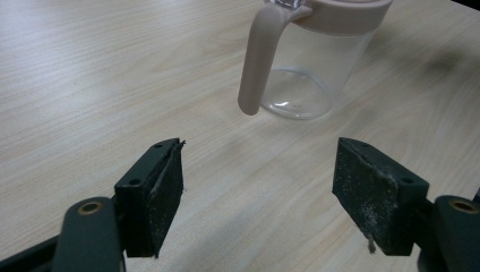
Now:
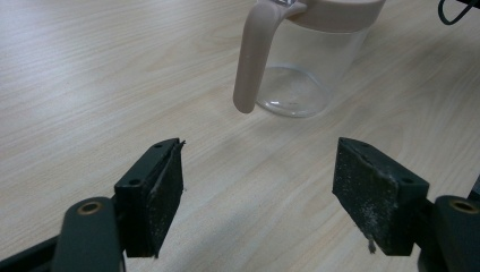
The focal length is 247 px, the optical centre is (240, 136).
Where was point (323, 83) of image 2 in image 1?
[327, 85]
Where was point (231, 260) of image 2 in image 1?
[235, 260]
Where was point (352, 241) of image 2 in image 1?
[356, 244]
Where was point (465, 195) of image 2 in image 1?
[470, 197]
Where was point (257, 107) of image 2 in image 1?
[261, 109]
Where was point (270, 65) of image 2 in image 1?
[275, 67]
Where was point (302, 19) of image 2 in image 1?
[308, 23]
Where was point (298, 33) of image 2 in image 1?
[303, 36]
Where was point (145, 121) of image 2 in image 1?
[150, 122]
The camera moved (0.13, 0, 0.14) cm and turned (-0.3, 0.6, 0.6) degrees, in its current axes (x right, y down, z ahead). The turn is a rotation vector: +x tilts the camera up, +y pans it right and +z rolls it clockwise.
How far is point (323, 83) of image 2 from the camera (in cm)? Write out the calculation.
Same point in image 1: (327, 85)
Lens distortion: small
Without the rotation = (327, 85) rotated by (0.3, -0.6, -0.6) degrees = (324, 83)
Shift in x = 324 - 323 = 1 px, too small to triangulate
Depth by eye ≈ 17.7 cm
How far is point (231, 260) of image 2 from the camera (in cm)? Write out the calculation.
Same point in image 1: (235, 260)
Lens distortion: small
Without the rotation = (235, 260) rotated by (0.3, -0.6, -0.6) degrees = (234, 258)
Shift in x = 234 - 231 = 3 px, too small to triangulate
Depth by eye ≈ 12.8 cm
